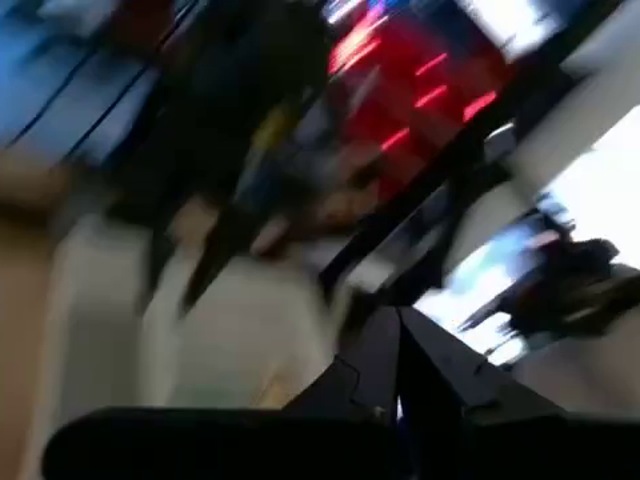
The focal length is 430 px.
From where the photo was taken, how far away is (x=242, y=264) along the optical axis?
0.747 metres

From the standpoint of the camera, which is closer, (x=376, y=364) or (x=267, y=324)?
(x=376, y=364)

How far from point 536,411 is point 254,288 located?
2.269 ft

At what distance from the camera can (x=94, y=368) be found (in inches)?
20.34

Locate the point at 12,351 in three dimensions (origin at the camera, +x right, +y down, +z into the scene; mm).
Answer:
(-329, 120, 480)

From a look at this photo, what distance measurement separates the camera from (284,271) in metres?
0.795

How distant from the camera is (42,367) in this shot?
0.483 metres

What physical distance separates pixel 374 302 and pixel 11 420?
2.222ft

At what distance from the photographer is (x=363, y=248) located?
0.752 meters

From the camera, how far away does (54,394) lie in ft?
1.552

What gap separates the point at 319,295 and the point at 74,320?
1.320 feet

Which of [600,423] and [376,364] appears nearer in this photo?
[600,423]

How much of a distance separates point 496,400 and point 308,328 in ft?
2.272

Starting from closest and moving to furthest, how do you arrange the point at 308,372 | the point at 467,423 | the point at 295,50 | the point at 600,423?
the point at 600,423 → the point at 467,423 → the point at 295,50 → the point at 308,372

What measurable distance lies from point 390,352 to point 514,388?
2.1cm

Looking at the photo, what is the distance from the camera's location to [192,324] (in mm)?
599

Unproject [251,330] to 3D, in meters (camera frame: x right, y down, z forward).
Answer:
(-0.104, 0.138, 0.666)

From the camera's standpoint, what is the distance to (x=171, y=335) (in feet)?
1.860

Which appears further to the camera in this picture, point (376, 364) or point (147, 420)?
point (376, 364)

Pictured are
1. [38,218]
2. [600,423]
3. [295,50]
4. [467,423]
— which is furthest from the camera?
[38,218]

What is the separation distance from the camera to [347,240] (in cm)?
75.1

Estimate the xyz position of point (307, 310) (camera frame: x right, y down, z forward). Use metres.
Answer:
(-0.021, 0.124, 0.768)

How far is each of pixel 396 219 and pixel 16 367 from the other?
54.3 centimetres
